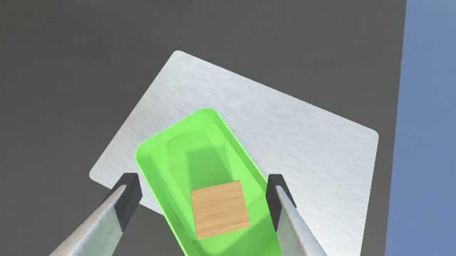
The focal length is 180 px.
* **gripper-frame in-plane TCP move to the block:** 1 cm right, 8 cm down
* **the bin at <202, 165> approach depth from the fingertips:** 15 cm
* **left or right from the gripper to the bin:** left
* **wrist-cam TCP alignment to the spot at <25, 188>:** 28 cm left, 11 cm down
* **the spot at <116, 106> separation from fingertips:** 28 cm
* **end effector approach offset of the block:** 6 cm
* **the spot at <184, 156> distance along gripper axis:** 16 cm
